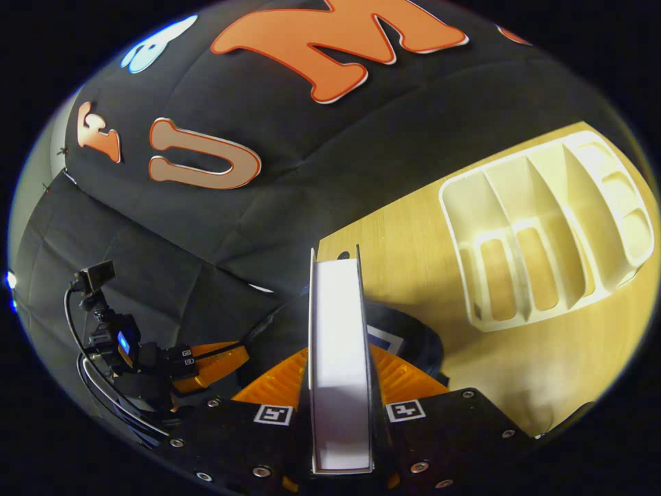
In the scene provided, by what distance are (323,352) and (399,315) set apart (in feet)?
1.193

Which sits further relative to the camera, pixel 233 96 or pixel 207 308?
pixel 207 308

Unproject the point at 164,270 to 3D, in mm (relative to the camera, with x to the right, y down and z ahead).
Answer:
(-668, 97, 702)

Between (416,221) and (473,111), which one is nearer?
(473,111)

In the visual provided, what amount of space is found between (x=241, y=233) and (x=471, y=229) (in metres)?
0.650

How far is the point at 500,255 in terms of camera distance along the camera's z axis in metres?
0.358

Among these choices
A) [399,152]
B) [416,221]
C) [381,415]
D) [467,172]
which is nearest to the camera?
[381,415]

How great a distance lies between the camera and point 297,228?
2.373 ft

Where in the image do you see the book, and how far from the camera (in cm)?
[339, 358], 11.2 cm

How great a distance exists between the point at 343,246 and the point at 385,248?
177 mm

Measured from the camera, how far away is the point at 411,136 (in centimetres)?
41.0

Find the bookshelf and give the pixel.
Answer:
(549, 227)

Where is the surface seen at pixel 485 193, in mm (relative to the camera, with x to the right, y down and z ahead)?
(264, -108, 301)

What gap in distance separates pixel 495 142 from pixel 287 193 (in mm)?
598

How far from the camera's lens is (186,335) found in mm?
695

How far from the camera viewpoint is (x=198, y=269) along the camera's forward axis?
784mm

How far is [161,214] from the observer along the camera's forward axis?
531 millimetres

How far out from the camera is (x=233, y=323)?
88.0cm

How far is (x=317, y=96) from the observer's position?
0.313 m
